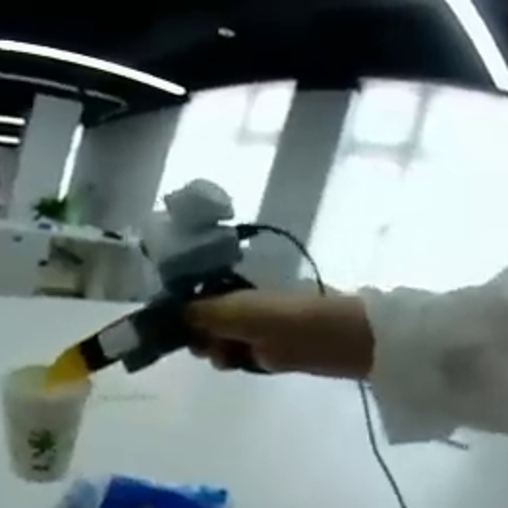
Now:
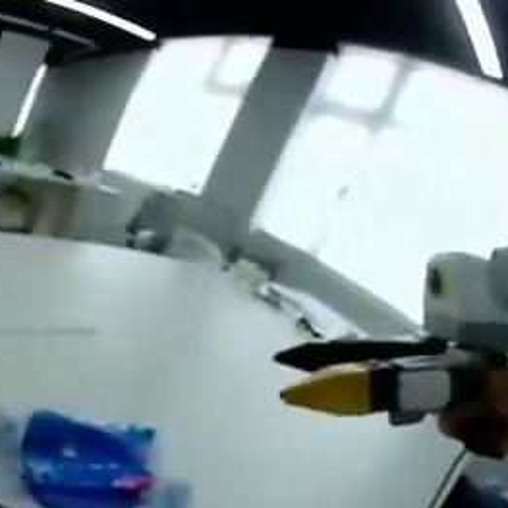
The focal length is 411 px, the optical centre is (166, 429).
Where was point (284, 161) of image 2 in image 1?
[324, 206]
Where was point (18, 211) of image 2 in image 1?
[71, 273]
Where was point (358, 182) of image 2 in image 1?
[397, 219]
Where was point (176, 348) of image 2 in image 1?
[240, 407]
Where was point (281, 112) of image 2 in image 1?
[314, 157]
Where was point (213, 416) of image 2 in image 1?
[280, 472]
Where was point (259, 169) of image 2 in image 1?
[301, 216]
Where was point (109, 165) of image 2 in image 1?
hidden
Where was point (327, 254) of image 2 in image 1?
hidden
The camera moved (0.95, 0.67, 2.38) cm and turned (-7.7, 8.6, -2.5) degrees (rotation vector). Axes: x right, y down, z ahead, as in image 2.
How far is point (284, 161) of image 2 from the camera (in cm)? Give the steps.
Same point in image 1: (324, 206)
Lens distortion: too large to triangulate
Depth: about 247.4 cm
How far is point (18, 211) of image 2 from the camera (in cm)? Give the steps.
Same point in image 1: (71, 273)
Lens distortion: too large to triangulate
Depth: about 423.1 cm
